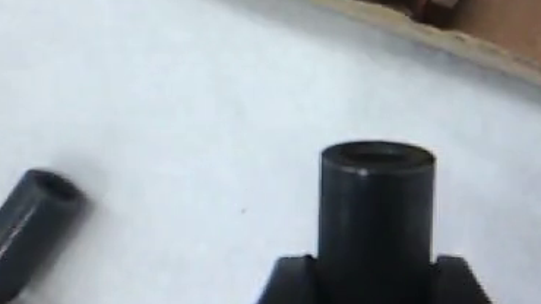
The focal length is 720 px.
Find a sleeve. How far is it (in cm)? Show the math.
Pixel: (375, 202)
Edges: (313, 261), (430, 266)
Apparent size = √((430 − 313)² + (266 − 261)²) = 117 px
Physical size ≈ 1.8 cm
Distance from the camera = focal length × physical size / apparent size = 720 × 1.8 / 117 = 11.1 cm
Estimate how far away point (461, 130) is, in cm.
21.1
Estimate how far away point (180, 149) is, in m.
0.21
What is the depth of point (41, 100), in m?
0.21
